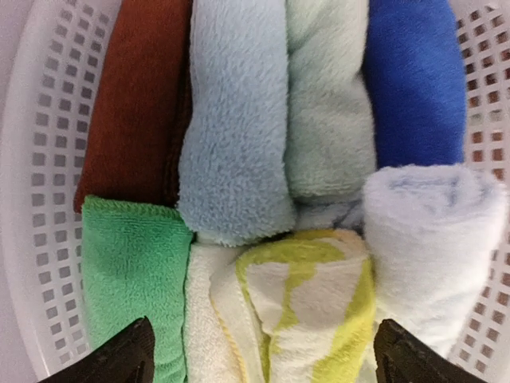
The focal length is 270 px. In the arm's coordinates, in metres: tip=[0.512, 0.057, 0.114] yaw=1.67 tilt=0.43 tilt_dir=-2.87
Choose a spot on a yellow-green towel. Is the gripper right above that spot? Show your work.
Yellow-green towel: at (295, 302)
Going straight down, the gripper lands at: (266, 327)
Error right in the picture ≈ 0.011 m
Error up in the picture ≈ 0.014 m
Picture right, in the arm's axes = (cos(yaw), sin(yaw)) = (cos(1.67), sin(1.67)) = (-0.099, 0.995)
Picture up, in the arm's axes = (-sin(yaw), cos(yaw)) = (-0.995, -0.099)
Move = error right · picture right + error up · picture up = 0.011 · (-0.099, 0.995) + 0.014 · (-0.995, -0.099) = (-0.015, 0.010) m
Goal = tip + move = (0.512, 0.057) + (-0.015, 0.010) = (0.497, 0.067) m
Distance to move = √((-0.015)² + 0.010²) = 0.018 m
Lined up (within 0.02 m)? 0.018 < 0.02, so yes
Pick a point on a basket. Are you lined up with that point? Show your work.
Basket: at (56, 75)
Going straight down, the gripper lands at: (266, 327)
Error right in the picture ≈ -0.115 m
Error up in the picture ≈ 0.121 m
Picture right, in the arm's axes = (cos(yaw), sin(yaw)) = (cos(1.67), sin(1.67)) = (-0.099, 0.995)
Picture up, in the arm's axes = (-sin(yaw), cos(yaw)) = (-0.995, -0.099)
Move = error right · picture right + error up · picture up = -0.115 · (-0.099, 0.995) + 0.121 · (-0.995, -0.099) = (-0.109, -0.126) m
Goal = tip + move = (0.512, 0.057) + (-0.109, -0.126) = (0.403, -0.069) m
Distance to move = √((-0.109)² + (-0.126)²) = 0.167 m
Lined up (within 0.02 m)? 0.167 ≥ 0.02, so no
